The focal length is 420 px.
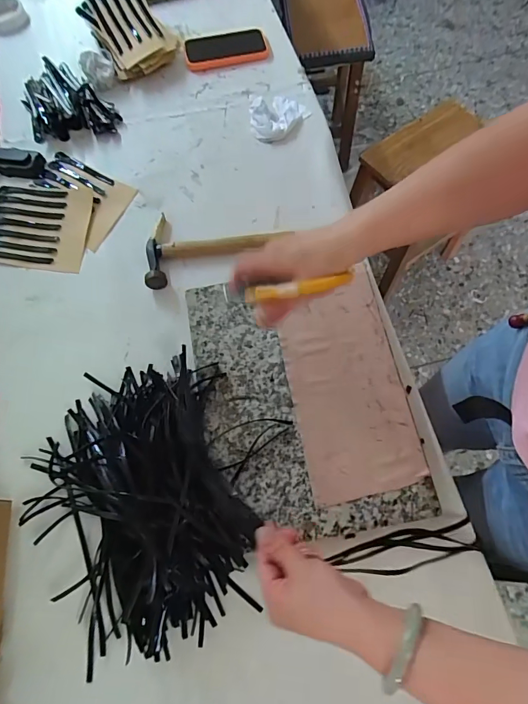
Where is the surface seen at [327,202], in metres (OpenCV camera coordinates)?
(0.110, -0.259, 0.726)

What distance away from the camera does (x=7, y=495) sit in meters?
0.56

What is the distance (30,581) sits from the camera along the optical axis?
52.5cm

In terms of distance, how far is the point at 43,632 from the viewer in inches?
19.94

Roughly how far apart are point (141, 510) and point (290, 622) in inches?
8.79

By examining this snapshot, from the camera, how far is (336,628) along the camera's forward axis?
34.5 centimetres

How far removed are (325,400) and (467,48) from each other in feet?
7.20

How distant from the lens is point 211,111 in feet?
2.61

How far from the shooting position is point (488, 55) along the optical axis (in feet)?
6.34

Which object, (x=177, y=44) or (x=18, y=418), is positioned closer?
(x=18, y=418)

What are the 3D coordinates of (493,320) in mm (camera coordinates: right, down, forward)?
(781, -105, 1413)

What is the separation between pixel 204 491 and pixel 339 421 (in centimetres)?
19.9

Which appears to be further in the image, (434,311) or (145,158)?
(434,311)

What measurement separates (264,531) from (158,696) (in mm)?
255

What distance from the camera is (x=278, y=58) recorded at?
851 mm

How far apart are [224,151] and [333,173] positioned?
20.2 cm

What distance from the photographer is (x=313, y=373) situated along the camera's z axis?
0.59 meters

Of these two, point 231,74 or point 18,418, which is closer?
point 18,418

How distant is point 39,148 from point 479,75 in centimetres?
196.4

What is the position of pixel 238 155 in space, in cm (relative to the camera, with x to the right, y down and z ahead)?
(-4.6, -35.9, 76.4)

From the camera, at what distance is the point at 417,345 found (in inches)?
54.22

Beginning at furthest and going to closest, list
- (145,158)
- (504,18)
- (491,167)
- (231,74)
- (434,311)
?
(504,18) > (434,311) > (231,74) > (145,158) > (491,167)

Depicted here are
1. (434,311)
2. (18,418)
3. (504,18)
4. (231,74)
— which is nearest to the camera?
(18,418)
